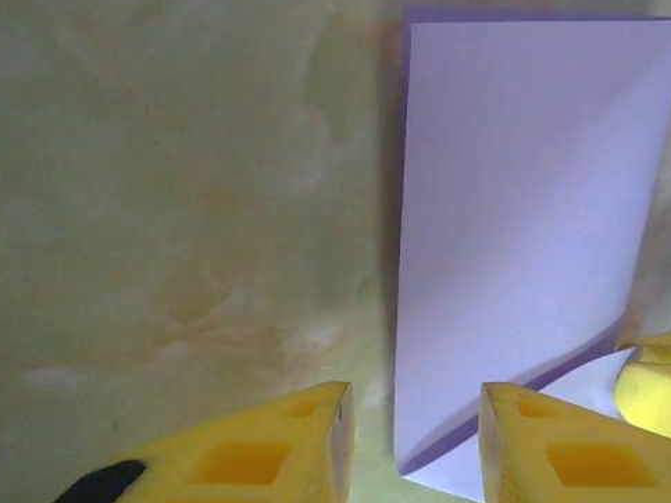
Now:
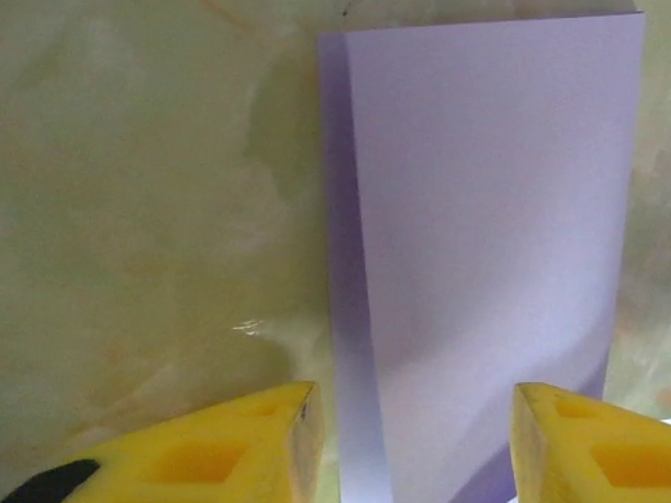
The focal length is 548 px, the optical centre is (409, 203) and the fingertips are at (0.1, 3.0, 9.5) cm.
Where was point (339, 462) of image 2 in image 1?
[384, 404]
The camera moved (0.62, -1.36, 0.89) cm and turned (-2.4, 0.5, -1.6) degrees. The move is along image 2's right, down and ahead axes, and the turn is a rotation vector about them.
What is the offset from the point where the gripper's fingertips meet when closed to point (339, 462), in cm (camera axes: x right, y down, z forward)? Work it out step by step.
Same point in image 1: (384, 404)
Lens distortion: small
Without the rotation = (384, 404) rotated by (2.4, -0.5, 1.6) degrees = (374, 378)
Parallax in y = 378 - 462 = -84 px
Pixels from centre = 378 - 203 = 175 px
Depth = (focal length × move down - pixels from centre × move ahead) / parallax = (548 × (-1.36) - 175 × 0.89) / (-84) = (-745.28 - 155.75) / (-84) = -901.03 / (-84) = 10.7 cm
Right of the camera = (x - centre x) × depth / focal length = (339 - 409) × 10.7 / 548 = -1.4 cm
Down from the camera = (y - centre y) × depth / focal length = (462 - 203) × 10.7 / 548 = 5.1 cm
Offset = (right, down, depth) - fingertips = (-1.4, 5.1, 10.7) - (0.1, 3.0, 9.5) = (-1.5, 2.1, 1.2) cm
Between the fingers? no
